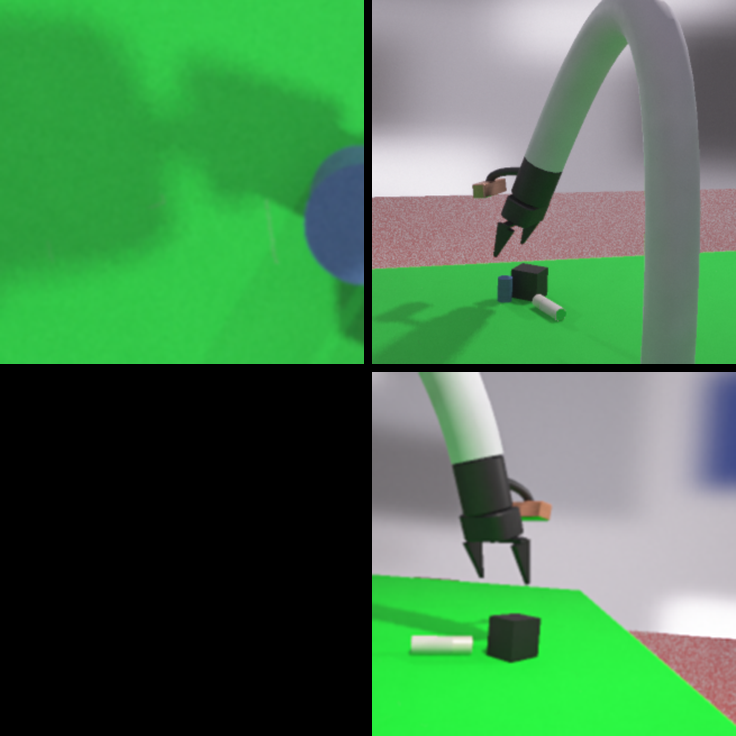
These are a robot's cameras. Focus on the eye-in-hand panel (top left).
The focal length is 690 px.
Which one is more distant from the lens: the point at 301,256 or the cylinder @ 362,218?
The point at 301,256.
The point at 279,354 — depth?
Around 18.1 centimetres.
Range to the point at 60,283?
Around 19.0 centimetres.
Estimate the extra distance from the camera to the point at 90,231 compared with the point at 345,258.
Around 5.3 centimetres.
